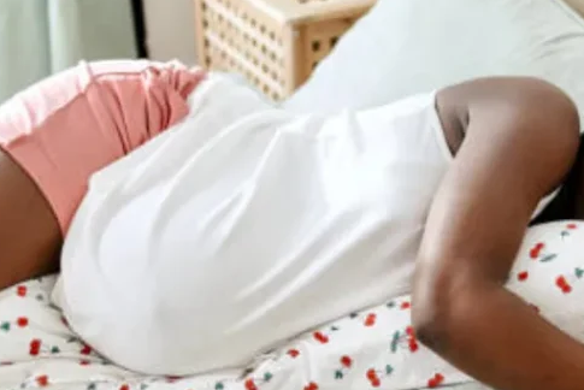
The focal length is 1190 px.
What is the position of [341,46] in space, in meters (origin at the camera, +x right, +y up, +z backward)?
(0.08, 0.25, -2.02)

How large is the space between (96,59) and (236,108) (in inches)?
50.2

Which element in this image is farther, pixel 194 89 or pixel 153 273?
pixel 194 89

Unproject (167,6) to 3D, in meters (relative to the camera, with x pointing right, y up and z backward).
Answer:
(-0.29, 0.45, -2.91)

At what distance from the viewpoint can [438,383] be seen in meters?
1.40

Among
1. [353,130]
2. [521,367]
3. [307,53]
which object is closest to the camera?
[521,367]

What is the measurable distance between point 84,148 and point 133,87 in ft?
0.41

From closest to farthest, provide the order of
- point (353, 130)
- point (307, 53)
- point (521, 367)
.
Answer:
point (521, 367) < point (353, 130) < point (307, 53)

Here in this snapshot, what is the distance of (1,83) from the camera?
2652mm

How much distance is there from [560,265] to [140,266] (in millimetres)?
496

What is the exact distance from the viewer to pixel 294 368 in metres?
1.41

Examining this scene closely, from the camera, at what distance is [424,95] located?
61.2 inches

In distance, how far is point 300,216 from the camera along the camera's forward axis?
1.46 m

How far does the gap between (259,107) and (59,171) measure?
1.00 ft

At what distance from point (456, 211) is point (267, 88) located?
118cm

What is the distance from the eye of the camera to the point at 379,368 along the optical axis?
140 centimetres

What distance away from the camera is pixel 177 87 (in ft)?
5.50

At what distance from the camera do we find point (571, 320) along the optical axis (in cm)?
133

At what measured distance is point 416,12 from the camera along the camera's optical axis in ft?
6.29

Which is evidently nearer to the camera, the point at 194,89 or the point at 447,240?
the point at 447,240

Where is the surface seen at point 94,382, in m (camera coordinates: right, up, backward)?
(-0.24, -0.22, -1.43)

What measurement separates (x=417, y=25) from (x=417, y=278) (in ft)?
2.23

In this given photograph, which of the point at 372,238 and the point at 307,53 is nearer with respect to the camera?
the point at 372,238
